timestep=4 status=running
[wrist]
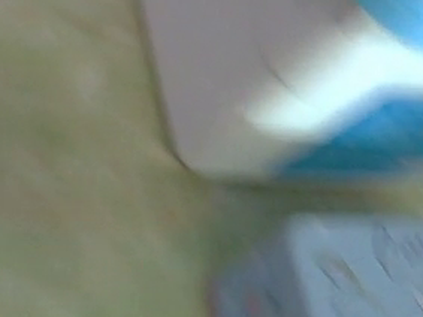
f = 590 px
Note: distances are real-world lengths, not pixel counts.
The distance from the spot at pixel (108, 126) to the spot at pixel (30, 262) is 0.091 m.
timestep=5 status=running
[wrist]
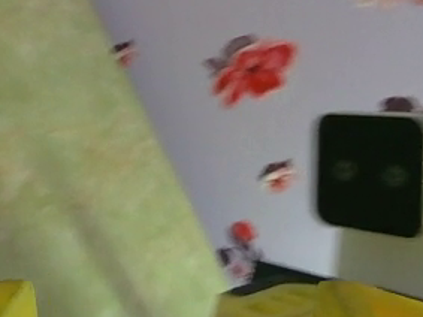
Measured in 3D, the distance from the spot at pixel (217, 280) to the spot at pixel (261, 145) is 0.179 m.
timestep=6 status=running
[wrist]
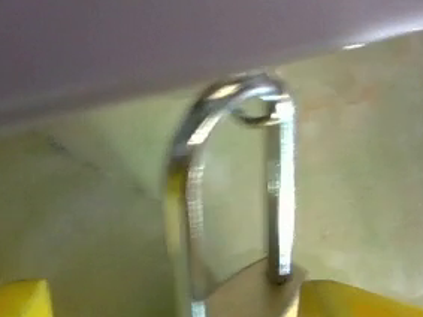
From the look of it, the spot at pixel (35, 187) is 0.101 m from the camera.
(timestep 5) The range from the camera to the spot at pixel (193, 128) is 0.784 m.
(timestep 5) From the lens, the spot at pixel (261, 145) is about 0.758 m away.
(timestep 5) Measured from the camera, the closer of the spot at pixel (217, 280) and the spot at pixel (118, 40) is the spot at pixel (217, 280).
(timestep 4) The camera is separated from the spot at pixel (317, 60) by 0.241 m.
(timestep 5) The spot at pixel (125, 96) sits 0.708 m from the camera.
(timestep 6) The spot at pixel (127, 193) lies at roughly 0.113 m from the camera.
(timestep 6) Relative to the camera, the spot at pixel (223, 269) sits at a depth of 0.127 m.
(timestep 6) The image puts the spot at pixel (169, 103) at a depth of 0.120 m.
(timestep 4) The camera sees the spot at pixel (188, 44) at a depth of 0.321 m.
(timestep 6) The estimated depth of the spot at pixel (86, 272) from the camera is 0.107 m.
